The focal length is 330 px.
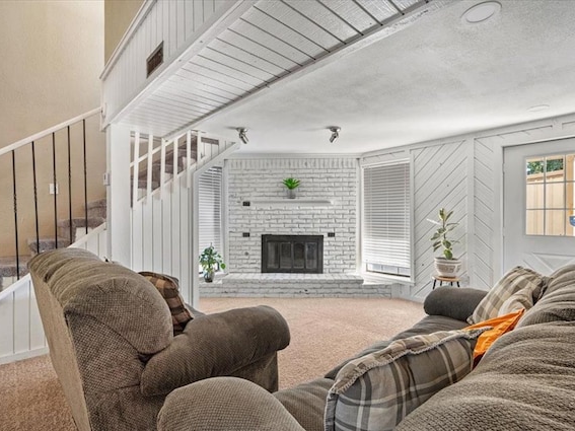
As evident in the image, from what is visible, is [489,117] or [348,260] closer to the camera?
[489,117]

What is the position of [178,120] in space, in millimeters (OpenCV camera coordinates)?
(-944, -831, 2870)

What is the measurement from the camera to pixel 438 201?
14.7 feet

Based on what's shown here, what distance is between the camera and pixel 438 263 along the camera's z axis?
3.98 m

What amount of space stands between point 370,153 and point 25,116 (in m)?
4.51

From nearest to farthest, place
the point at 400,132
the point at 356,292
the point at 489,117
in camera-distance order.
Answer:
the point at 489,117, the point at 400,132, the point at 356,292

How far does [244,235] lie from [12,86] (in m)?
3.38

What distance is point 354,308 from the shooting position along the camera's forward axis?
4.30 meters

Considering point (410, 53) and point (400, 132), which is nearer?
point (410, 53)

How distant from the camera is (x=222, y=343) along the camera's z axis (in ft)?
4.89

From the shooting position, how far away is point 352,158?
5351 millimetres

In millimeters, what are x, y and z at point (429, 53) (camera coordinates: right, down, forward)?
(864, -987, 1985)

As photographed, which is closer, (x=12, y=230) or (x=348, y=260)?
(x=12, y=230)

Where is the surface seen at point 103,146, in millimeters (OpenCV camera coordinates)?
(-2420, -911, 4360)

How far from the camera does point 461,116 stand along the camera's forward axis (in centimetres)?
331

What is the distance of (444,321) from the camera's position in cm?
212

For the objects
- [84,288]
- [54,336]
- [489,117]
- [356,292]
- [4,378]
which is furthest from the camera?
[356,292]

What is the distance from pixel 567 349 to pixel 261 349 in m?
1.32

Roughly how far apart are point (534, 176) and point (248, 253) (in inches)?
155

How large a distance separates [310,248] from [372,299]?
1.24 m

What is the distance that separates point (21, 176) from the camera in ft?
12.1

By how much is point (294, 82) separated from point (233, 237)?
3.33 m

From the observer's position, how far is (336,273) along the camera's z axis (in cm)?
530
